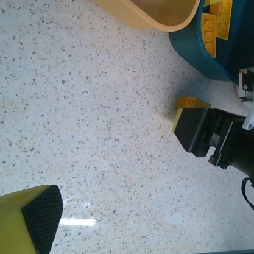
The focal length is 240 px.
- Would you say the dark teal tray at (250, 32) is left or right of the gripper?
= right
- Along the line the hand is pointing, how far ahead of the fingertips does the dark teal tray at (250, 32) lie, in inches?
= 14.0
